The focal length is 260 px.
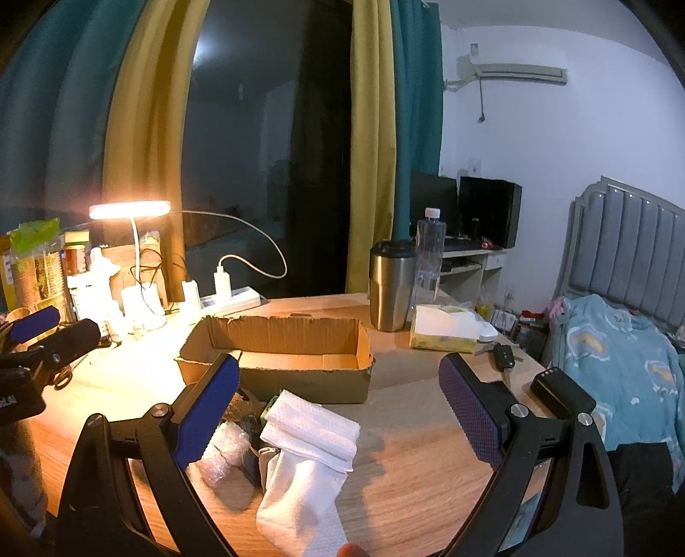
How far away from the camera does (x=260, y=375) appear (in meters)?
0.290

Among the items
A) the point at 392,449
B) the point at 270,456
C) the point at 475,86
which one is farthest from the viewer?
the point at 475,86

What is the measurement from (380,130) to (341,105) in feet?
0.899

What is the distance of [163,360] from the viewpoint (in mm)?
369

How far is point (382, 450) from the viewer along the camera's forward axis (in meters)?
0.250

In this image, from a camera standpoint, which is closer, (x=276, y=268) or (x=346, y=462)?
(x=346, y=462)

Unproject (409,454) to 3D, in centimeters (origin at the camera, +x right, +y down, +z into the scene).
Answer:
(8.1, 19.7, 24.2)

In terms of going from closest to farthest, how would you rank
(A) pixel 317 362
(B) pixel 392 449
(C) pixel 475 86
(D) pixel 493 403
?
(D) pixel 493 403, (B) pixel 392 449, (A) pixel 317 362, (C) pixel 475 86

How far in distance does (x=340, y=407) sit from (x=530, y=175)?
204.7 cm

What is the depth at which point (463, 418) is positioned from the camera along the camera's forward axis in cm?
7.9

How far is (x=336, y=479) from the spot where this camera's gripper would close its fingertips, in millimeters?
169

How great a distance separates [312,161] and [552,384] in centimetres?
111.1

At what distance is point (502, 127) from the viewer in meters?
1.497

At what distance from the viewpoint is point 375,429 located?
0.924 feet

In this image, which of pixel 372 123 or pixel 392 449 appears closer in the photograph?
pixel 392 449

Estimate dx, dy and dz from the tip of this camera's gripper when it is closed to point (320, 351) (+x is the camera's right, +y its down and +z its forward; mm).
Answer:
(-30, 80, 292)

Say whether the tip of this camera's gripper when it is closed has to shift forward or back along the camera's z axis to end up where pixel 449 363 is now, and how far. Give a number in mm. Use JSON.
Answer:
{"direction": "back", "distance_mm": 33}

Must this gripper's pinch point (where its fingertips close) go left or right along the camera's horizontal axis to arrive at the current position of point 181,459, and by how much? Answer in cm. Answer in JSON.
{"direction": "left", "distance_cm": 4.7}

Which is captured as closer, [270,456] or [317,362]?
[270,456]

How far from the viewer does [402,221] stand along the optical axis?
1.129 metres

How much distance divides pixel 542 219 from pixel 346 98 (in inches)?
62.22

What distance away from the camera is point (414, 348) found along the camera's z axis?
44.7cm

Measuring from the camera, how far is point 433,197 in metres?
1.522

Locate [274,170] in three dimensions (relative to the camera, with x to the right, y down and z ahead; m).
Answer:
(-0.254, -0.436, 0.963)

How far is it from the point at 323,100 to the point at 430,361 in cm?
114.9

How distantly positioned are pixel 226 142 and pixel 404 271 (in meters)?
0.793

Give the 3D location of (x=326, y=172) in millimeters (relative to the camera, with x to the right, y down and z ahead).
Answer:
(-50, -473, 1098)
